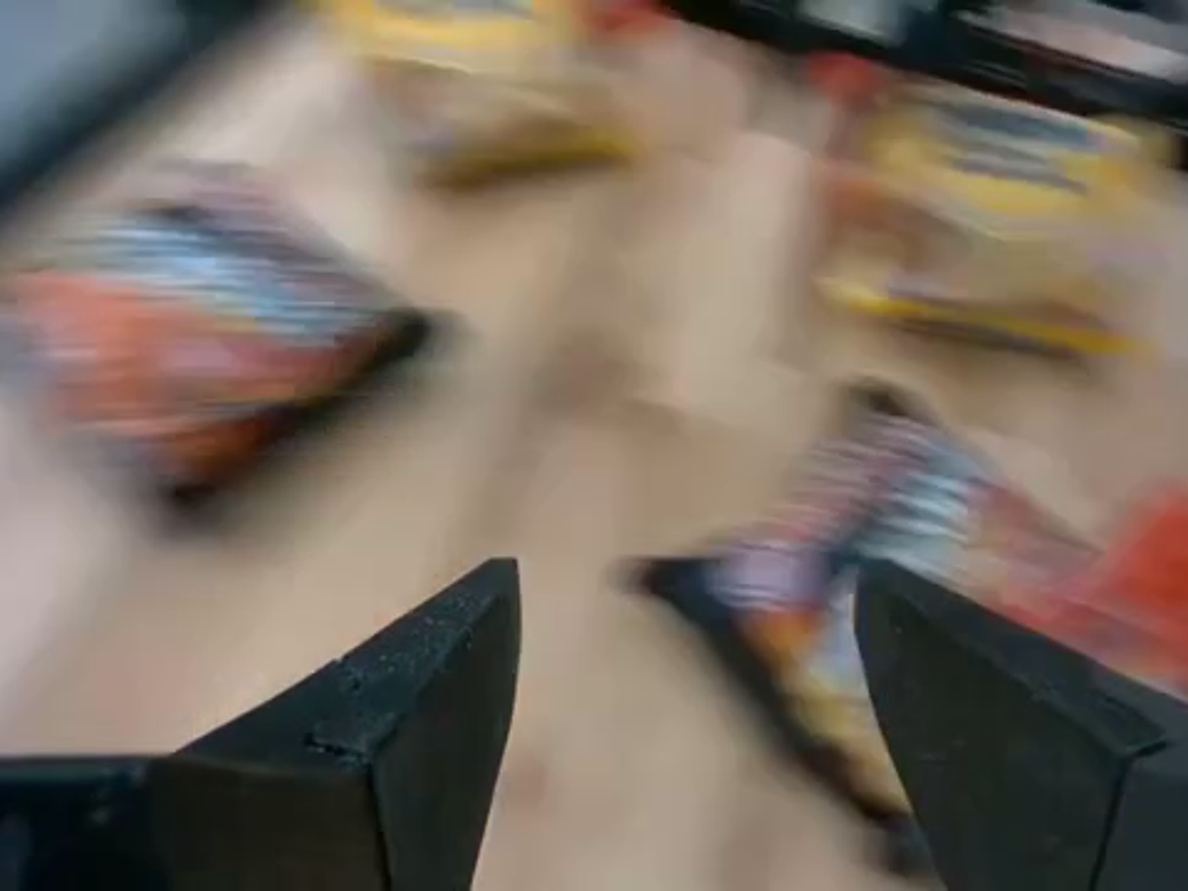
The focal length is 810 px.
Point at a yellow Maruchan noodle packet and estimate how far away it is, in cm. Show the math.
Position in the image: (988, 243)
Opposite edges: (842, 188), (1145, 248)
Apparent span = √((1145 - 842)² + (248 - 188)²) = 309 px
Physical span ≈ 14.0 cm
Distance from the camera = focal length × physical span / apparent span = 810 × 14.0 / 309 = 36.7 cm
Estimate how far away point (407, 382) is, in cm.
31.3
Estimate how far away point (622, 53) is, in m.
0.481
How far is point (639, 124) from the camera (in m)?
0.416
